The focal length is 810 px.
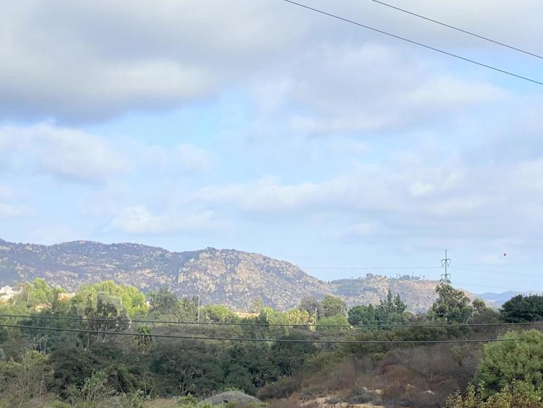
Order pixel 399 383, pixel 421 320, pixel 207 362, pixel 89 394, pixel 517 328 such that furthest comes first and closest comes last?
pixel 421 320 > pixel 207 362 > pixel 517 328 > pixel 399 383 > pixel 89 394

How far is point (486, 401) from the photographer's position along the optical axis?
1441 inches

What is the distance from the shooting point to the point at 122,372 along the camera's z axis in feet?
176

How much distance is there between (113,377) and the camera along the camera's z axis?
172 ft

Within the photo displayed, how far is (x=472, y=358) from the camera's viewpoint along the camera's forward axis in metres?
45.9

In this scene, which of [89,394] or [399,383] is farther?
[399,383]

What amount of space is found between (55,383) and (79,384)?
5.65ft

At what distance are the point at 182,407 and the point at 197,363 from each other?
4545cm

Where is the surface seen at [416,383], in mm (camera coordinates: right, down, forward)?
(8094, 9988, 45184)

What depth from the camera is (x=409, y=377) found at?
46811 millimetres

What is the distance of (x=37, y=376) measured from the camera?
1652 inches

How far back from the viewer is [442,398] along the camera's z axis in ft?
132

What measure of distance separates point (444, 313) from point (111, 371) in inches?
1235

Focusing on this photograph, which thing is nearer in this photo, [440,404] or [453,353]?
[440,404]

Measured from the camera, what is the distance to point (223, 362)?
6586 cm

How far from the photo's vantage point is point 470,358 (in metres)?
46.1

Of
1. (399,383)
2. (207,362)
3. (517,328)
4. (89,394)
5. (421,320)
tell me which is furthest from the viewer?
(421,320)

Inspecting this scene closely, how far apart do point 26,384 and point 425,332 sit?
31931 millimetres

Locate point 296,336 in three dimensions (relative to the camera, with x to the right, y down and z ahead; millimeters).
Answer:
(2351, 12707, 77644)

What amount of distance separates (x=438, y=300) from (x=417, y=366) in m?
24.0

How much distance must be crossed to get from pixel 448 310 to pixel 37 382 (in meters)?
39.9

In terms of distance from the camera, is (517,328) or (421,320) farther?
(421,320)

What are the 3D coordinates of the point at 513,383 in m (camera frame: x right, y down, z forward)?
(11.06, 8.16, 36.86)
